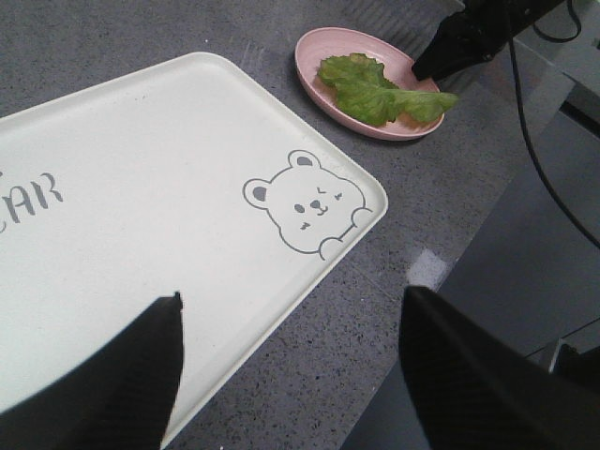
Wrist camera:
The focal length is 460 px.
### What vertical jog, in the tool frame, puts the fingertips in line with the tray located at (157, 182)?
53 millimeters down

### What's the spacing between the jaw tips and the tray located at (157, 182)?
295 millimeters

